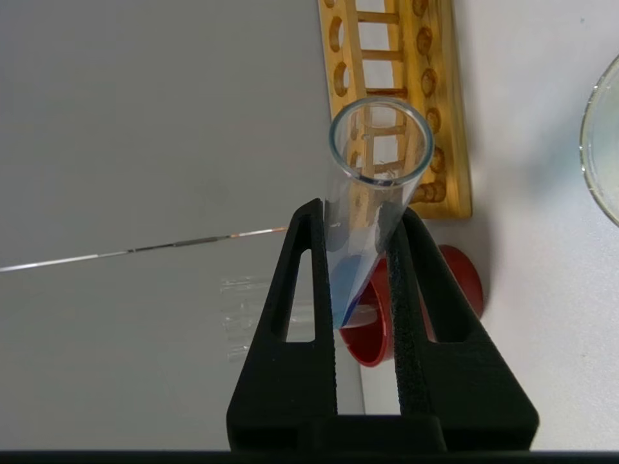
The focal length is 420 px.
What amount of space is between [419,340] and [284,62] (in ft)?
1.488

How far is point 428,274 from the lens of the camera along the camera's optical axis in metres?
0.103

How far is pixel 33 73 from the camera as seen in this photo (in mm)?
388

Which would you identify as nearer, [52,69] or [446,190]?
[446,190]

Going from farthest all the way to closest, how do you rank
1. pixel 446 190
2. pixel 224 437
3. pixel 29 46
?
pixel 224 437 → pixel 29 46 → pixel 446 190

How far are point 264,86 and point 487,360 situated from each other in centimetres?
44.3

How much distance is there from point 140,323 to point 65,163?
6.85 inches

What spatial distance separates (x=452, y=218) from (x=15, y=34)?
0.419 m

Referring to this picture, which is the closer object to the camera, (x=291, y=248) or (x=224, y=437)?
(x=291, y=248)

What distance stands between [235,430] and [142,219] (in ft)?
1.293

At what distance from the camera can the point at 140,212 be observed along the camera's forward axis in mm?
427

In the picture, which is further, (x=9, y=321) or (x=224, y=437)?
(x=224, y=437)

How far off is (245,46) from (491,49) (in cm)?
28.4

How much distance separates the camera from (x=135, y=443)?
433 mm

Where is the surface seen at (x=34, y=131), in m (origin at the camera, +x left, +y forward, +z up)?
(0.256, 0.389, 0.094)

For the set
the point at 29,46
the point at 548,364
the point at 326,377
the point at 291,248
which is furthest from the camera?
the point at 29,46

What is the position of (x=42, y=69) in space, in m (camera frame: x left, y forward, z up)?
(0.250, 0.390, 0.152)

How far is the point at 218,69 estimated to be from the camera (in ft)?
1.477

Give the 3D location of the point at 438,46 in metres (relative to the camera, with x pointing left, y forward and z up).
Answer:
(-0.092, 0.292, 0.133)

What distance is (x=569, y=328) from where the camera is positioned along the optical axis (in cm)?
24.3

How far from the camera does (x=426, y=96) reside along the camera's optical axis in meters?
0.311

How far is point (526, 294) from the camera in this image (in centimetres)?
26.9

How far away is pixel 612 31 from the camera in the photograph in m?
0.198
